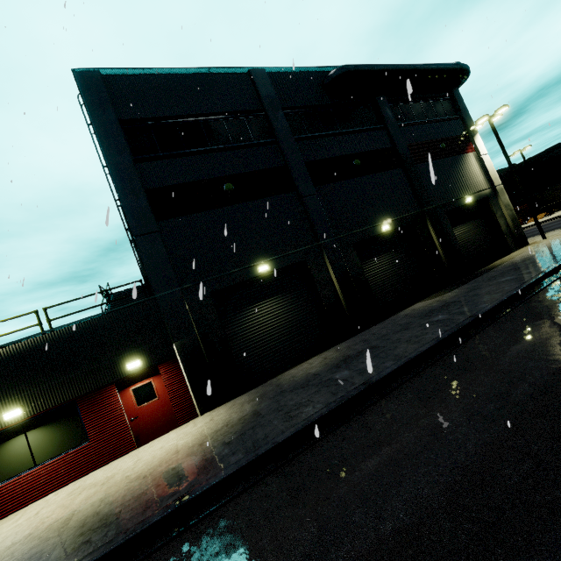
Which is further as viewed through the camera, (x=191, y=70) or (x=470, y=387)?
(x=191, y=70)

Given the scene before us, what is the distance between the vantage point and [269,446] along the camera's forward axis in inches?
248

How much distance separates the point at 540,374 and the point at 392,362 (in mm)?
3463

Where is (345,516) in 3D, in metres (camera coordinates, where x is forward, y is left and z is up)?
(4.07, -0.95, -3.42)

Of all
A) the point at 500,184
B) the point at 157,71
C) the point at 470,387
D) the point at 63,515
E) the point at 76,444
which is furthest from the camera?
the point at 500,184

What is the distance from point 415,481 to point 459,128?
2471 centimetres

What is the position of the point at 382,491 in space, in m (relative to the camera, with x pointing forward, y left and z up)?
(4.26, -1.55, -3.20)

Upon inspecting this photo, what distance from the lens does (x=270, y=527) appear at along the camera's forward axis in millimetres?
4418

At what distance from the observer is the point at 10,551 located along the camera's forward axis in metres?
6.26

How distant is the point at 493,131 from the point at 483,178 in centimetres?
368

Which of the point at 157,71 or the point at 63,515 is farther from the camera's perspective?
the point at 157,71

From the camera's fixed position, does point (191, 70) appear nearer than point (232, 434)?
No

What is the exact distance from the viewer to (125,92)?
12.4 metres

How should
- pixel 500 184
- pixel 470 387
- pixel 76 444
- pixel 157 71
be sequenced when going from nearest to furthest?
1. pixel 470 387
2. pixel 76 444
3. pixel 157 71
4. pixel 500 184

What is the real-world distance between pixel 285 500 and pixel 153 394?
748cm

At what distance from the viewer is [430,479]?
4121 mm

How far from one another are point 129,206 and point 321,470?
11193 mm

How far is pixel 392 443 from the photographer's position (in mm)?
5262

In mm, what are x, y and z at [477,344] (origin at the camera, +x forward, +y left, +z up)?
(8062, -5656, -1827)

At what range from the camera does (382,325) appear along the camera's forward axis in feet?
44.6

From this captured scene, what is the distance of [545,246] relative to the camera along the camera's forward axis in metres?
17.3

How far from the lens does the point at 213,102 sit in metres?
13.8

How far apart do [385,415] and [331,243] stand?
9.53m
